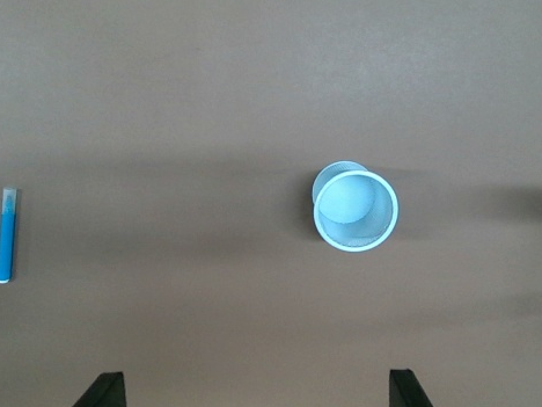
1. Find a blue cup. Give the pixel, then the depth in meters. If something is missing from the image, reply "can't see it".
(354, 206), 0.570 m
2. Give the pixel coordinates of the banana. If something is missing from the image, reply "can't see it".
can't see it
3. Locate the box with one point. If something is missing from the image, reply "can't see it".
can't see it
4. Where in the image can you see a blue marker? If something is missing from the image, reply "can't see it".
(5, 235)
